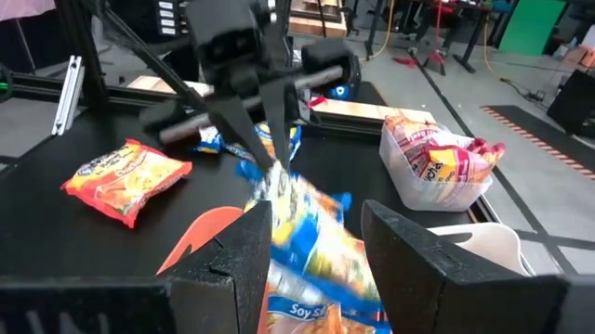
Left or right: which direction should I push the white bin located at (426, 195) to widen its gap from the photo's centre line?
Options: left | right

right

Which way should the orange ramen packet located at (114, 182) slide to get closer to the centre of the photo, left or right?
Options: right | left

right

